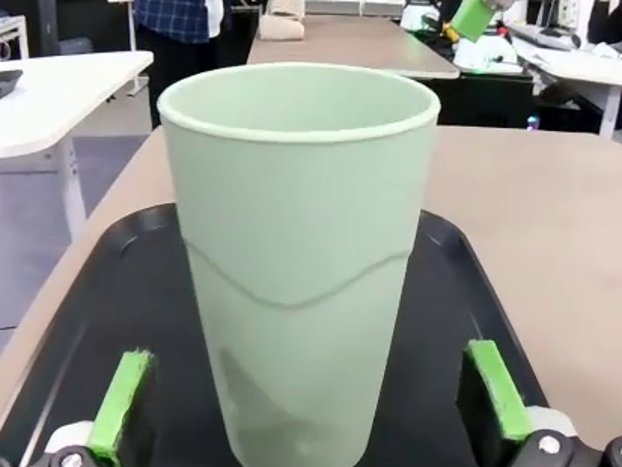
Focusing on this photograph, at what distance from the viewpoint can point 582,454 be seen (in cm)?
9.5

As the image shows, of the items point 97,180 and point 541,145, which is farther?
point 97,180

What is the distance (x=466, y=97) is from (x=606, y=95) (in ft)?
1.801

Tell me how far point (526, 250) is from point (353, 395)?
0.264 meters

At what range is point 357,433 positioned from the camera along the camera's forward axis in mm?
215

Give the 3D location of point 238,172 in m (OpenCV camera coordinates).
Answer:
(-0.018, -0.015, 0.137)

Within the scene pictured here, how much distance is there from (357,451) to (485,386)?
0.409ft

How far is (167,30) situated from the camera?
1.647m

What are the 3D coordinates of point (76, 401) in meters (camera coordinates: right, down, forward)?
(-0.122, 0.089, 0.258)

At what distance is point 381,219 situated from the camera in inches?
6.02

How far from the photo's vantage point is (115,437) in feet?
0.331

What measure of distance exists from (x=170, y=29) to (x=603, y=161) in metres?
1.450

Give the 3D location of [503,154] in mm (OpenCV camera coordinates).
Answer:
(218, -88, 586)

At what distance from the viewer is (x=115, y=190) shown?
1.596ft

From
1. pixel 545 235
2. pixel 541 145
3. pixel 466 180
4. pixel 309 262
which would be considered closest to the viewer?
pixel 309 262

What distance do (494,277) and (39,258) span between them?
6.727ft

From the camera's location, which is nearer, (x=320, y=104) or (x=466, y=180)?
(x=320, y=104)

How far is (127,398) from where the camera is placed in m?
0.112

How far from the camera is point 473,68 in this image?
153.0cm

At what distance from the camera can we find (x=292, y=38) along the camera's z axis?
179.8cm

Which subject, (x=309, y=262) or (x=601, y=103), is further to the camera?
(x=601, y=103)

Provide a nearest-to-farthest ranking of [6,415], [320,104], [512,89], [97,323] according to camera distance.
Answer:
[320,104]
[6,415]
[97,323]
[512,89]

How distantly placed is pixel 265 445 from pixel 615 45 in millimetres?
2535
